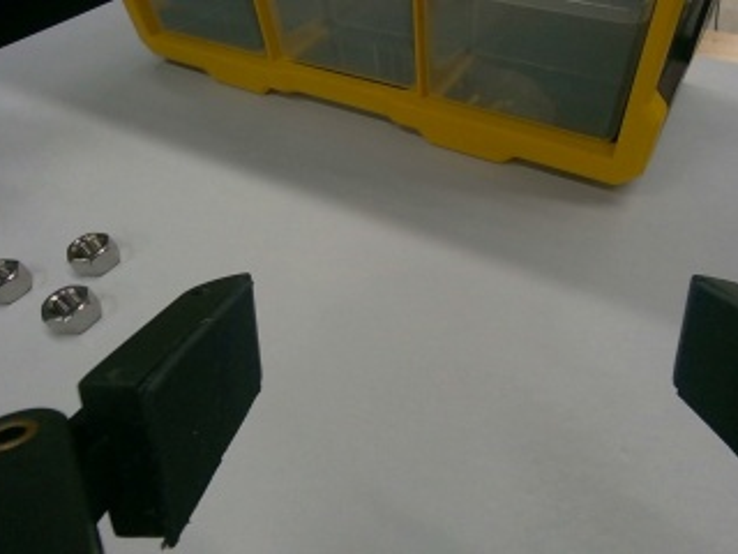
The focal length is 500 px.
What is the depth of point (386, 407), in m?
0.201
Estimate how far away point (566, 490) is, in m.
0.178
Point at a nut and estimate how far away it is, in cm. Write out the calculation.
Location: (72, 308)
Opposite edges: (71, 287), (71, 333)
Span in the image = 333 − 287 = 46 px
Actual span ≈ 2.2 cm
Depth = focal length × actual span ÷ span in the image = 500 × 2.2 ÷ 46 = 23.9 cm
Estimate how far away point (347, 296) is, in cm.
23.9
